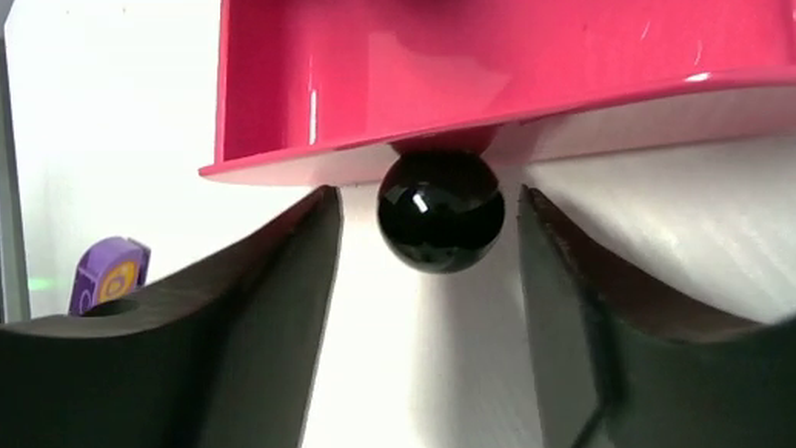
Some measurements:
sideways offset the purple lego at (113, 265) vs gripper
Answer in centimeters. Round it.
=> 16 left
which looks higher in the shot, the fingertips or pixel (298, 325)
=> the fingertips
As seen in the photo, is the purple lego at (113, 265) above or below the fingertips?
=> below
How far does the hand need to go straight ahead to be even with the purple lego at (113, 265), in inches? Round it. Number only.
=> 2
